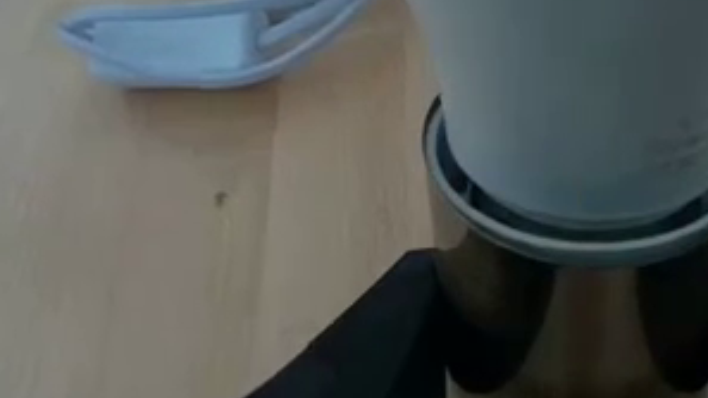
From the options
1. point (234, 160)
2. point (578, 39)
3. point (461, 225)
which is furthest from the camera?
point (234, 160)

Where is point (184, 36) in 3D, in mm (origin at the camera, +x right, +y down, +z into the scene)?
(-54, -53, 264)

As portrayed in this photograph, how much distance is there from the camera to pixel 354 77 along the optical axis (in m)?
0.256

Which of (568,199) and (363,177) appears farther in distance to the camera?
(363,177)

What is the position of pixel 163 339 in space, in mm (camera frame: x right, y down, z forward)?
(-50, 38, 226)

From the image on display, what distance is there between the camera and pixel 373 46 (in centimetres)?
26.1

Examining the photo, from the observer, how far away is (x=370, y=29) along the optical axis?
0.871ft

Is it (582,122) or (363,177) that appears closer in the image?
(582,122)

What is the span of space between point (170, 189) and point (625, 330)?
0.195 metres

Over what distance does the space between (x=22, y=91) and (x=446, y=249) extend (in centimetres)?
25.2

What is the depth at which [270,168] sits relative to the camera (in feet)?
0.808

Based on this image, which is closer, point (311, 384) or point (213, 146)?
point (311, 384)

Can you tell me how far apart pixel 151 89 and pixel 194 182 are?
0.047 meters

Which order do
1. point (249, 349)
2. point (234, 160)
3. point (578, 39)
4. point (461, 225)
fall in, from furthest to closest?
point (234, 160)
point (249, 349)
point (461, 225)
point (578, 39)

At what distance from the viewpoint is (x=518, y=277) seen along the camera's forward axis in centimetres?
7.8

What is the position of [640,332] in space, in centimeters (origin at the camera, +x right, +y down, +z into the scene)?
(3.0, 1.4, 7.8)

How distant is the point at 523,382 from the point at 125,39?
0.714 feet

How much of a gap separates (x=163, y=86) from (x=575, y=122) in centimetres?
23.2

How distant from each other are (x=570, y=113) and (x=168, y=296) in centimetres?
18.6

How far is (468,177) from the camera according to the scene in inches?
3.11

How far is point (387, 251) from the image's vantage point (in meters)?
0.218

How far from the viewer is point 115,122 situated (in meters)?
0.277

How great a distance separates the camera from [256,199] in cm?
24.2
